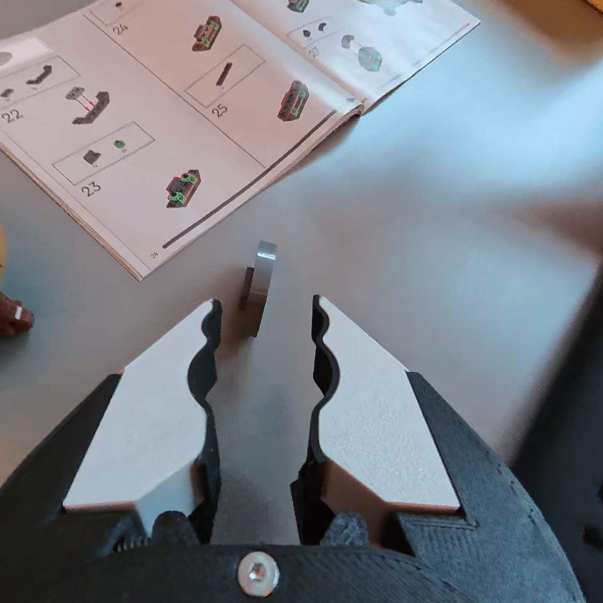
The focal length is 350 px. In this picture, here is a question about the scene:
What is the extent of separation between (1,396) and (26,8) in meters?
0.251

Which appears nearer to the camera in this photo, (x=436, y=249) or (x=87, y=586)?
(x=87, y=586)

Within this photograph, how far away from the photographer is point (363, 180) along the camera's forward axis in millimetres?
234

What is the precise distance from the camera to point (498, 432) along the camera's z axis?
0.591 feet

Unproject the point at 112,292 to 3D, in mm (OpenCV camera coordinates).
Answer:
(-91, -4, 159)

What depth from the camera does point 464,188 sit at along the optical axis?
25.5cm

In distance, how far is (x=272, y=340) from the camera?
170 millimetres

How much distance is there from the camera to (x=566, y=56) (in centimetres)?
37.0

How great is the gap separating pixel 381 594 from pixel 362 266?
0.171 m

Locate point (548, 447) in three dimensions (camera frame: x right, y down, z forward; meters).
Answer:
(0.114, 0.069, 0.168)

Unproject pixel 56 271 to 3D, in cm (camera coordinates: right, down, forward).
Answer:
(-11.7, -1.3, 15.6)

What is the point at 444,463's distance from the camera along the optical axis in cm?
7.0

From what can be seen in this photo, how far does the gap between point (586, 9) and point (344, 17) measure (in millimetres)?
294

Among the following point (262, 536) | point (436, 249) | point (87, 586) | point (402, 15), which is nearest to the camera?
point (87, 586)

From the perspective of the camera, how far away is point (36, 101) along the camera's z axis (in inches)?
7.66

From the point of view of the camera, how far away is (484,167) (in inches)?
10.62

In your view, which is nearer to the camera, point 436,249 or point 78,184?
point 78,184

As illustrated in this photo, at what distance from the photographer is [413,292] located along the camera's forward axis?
20.6 cm

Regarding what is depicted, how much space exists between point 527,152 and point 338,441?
303 millimetres

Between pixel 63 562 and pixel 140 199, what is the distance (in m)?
0.174

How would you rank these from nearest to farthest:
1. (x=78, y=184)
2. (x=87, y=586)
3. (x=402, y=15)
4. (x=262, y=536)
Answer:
(x=87, y=586) → (x=262, y=536) → (x=78, y=184) → (x=402, y=15)

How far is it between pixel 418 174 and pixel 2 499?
0.263 meters
